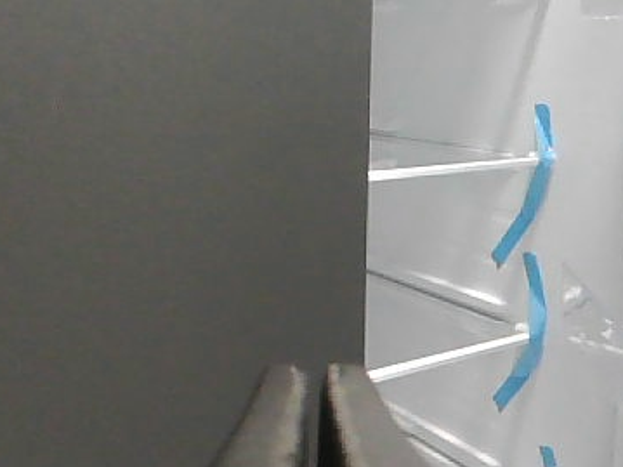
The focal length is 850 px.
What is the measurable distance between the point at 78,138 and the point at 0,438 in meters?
0.218

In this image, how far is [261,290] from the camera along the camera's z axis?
0.711 metres

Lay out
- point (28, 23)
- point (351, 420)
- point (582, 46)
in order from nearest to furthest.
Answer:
1. point (351, 420)
2. point (28, 23)
3. point (582, 46)

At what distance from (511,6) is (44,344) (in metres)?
0.688

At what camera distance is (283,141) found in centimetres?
69.6

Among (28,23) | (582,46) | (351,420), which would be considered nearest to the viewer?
(351,420)

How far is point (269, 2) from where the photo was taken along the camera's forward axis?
2.201ft

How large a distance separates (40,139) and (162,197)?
0.101 metres

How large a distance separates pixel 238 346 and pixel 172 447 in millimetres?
93

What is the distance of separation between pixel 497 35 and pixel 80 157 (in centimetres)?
61.0

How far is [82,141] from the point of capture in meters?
0.615

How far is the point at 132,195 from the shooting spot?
2.107 feet

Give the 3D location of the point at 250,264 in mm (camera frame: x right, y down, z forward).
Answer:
(-50, 25, 700)

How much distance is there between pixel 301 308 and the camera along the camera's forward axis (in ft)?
2.402

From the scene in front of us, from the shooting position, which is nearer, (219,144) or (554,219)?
(219,144)

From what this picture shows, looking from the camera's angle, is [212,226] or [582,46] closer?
[212,226]

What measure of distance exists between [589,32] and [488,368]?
0.421 metres

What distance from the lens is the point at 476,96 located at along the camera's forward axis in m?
1.084

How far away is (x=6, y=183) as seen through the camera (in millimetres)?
592

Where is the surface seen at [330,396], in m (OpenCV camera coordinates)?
(0.002, 0.019, 0.102)

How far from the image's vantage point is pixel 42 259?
0.612 meters

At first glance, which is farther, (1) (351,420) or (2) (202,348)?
(2) (202,348)

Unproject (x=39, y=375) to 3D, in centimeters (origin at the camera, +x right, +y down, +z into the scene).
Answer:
(-19.5, 10.1, 62.4)
